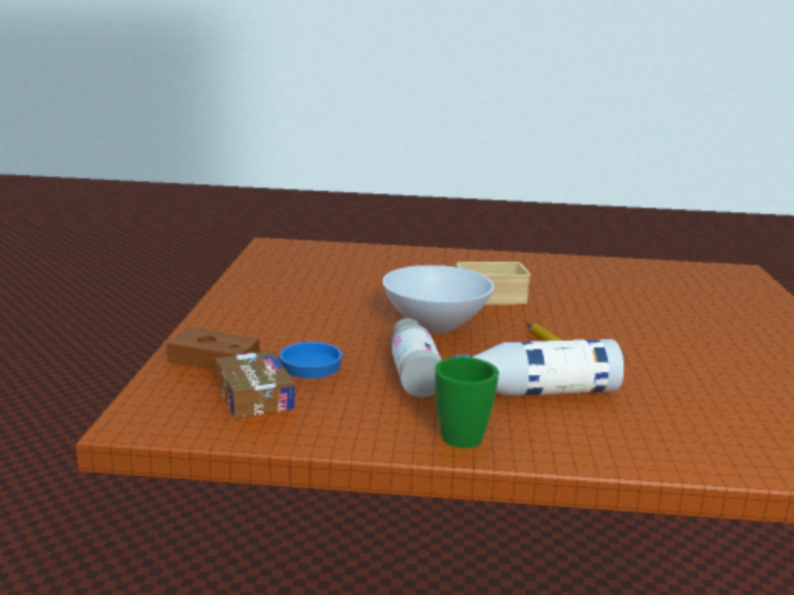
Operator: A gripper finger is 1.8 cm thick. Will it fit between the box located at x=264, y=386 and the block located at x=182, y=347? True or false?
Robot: False
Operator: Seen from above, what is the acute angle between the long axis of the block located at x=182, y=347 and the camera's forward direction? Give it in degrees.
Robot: About 73 degrees
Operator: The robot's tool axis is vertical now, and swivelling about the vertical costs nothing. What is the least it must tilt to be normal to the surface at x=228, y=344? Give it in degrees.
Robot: About 1 degree
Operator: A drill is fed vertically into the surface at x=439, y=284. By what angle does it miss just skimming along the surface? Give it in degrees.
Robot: About 33 degrees
